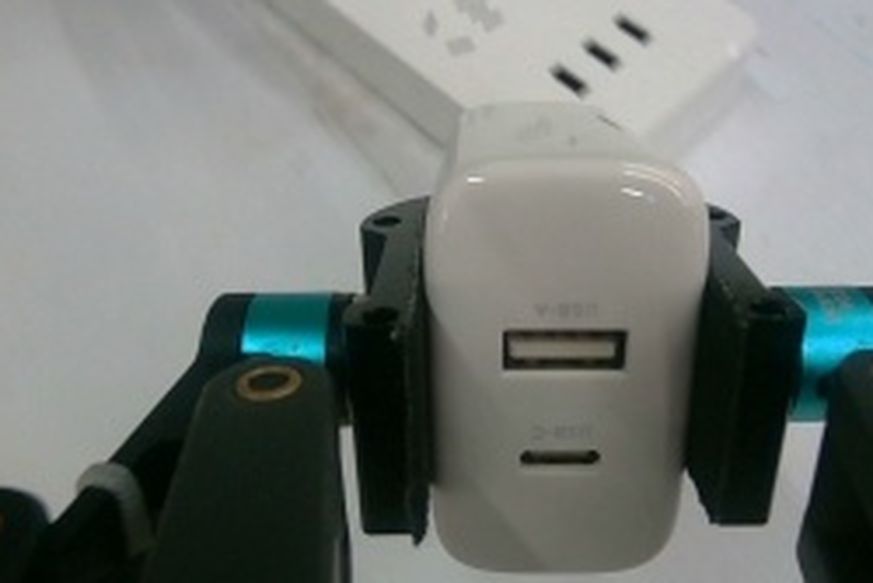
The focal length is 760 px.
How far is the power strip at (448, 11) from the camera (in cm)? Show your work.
True size ≈ 16.5 cm
Endpoints: (270, 0), (751, 30)
Size in pixels = √((751 − 270)² + (30 − 0)²) = 482 px
Depth = focal length × true size ÷ size in pixels = 760 × 16.5 ÷ 482 = 26.0 cm
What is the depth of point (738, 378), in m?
0.083
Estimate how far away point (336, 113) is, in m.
0.261
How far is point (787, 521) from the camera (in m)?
0.193
